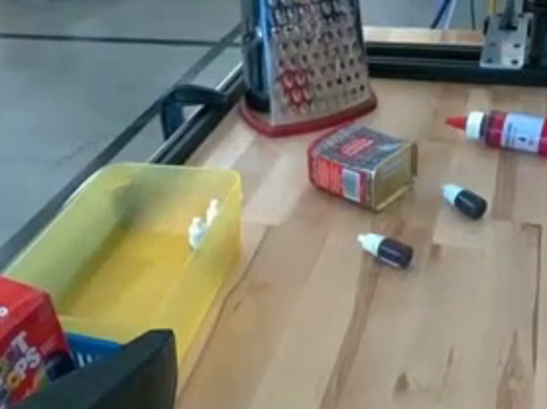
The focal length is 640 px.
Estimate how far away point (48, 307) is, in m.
0.315
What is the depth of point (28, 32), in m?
2.803
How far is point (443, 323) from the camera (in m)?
0.407
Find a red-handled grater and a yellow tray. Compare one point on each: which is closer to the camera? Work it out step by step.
Red-handled grater: at (309, 93), depth ≈ 59.3 cm
Yellow tray: at (121, 272), depth ≈ 47.5 cm
Depths: 47.5 < 59.3
Answer: yellow tray
